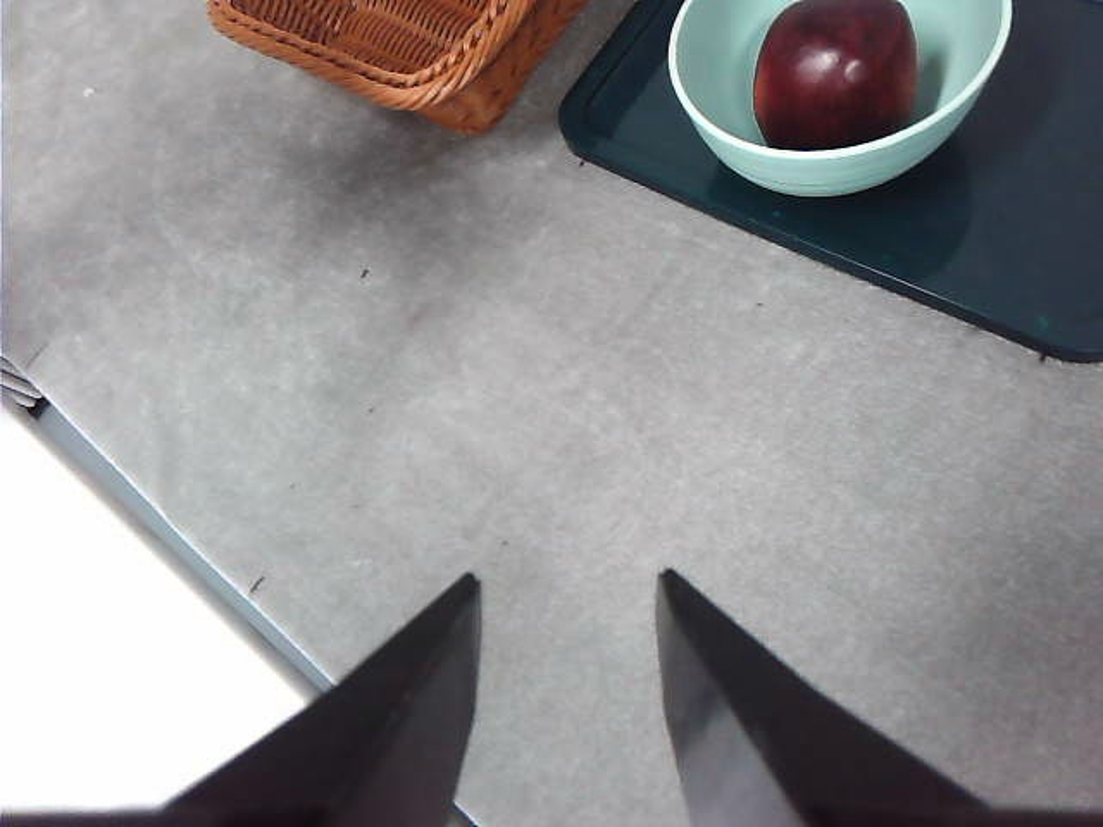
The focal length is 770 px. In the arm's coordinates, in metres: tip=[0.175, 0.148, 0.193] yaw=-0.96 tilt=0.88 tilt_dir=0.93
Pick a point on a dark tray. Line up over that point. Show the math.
Dark tray: pixel (986, 233)
Spot straight below the gripper: (736, 704)
Error right in the picture ≈ 0.110 m
Error up in the picture ≈ 0.168 m
Picture right, in the arm's axes = (cos(yaw), sin(yaw)) = (cos(-0.96), sin(-0.96)) = (0.574, -0.819)
Picture up, in the arm's axes = (-sin(yaw), cos(yaw)) = (0.819, 0.574)
Move = error right * picture right + error up * picture up = 0.110 * (0.574, -0.819) + 0.168 * (0.819, 0.574) = (0.201, 0.006) m
Goal = tip + move = (0.175, 0.148) + (0.201, 0.006) = (0.376, 0.154) m
Length of the move = sqrt(0.201^2 + 0.006^2) = 0.201 m
Lined up before the move (within 0.02 m)? 0.201 >= 0.02, so no
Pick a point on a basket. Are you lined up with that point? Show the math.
Basket: pixel (454, 61)
Spot straight below the gripper: (736, 704)
Error right in the picture ≈ -0.090 m
Error up in the picture ≈ 0.261 m
Picture right, in the arm's axes = (cos(yaw), sin(yaw)) = (cos(-0.96), sin(-0.96)) = (0.574, -0.819)
Picture up, in the arm's axes = (-sin(yaw), cos(yaw)) = (0.819, 0.574)
Move = error right * picture right + error up * picture up = -0.090 * (0.574, -0.819) + 0.261 * (0.819, 0.574) = (0.162, 0.224) m
Goal = tip + move = (0.175, 0.148) + (0.162, 0.224) = (0.337, 0.372) m
Length of the move = sqrt(0.162^2 + 0.224^2) = 0.276 m
Lined up (within 0.02 m)? 0.276 >= 0.02, so no
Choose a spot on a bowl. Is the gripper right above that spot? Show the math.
Bowl: pixel (717, 35)
Spot straight below the gripper: (736, 704)
Error right in the picture ≈ 0.021 m (as if seen from straight overhead; perspective puts the point's pixel left of the landing spot)
Error up in the picture ≈ 0.262 m
Picture right, in the arm's axes = (cos(yaw), sin(yaw)) = (cos(-0.96), sin(-0.96)) = (0.574, -0.819)
Picture up, in the arm's axes = (-sin(yaw), cos(yaw)) = (0.819, 0.574)
Move = error right * picture right + error up * picture up = 0.021 * (0.574, -0.819) + 0.262 * (0.819, 0.574) = (0.227, 0.133) m
Goal = tip + move = (0.175, 0.148) + (0.227, 0.133) = (0.402, 0.281) m
Length of the move = sqrt(0.227^2 + 0.133^2) = 0.263 m
Lined up (within 0.02 m)? 0.263 >= 0.02, so no
